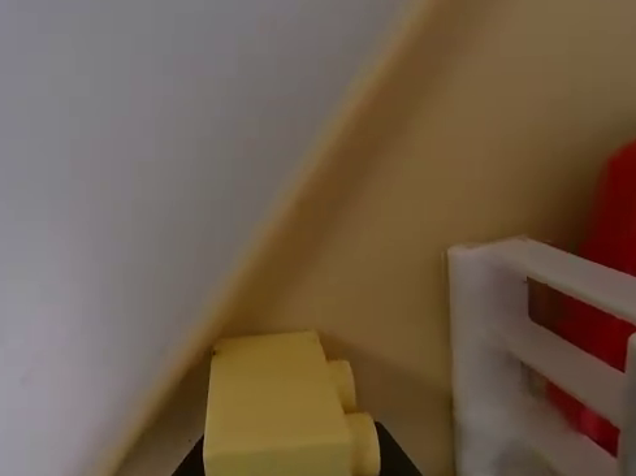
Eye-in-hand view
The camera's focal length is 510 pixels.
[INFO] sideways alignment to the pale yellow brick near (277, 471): left 2 mm
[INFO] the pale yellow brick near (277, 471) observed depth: 64 mm
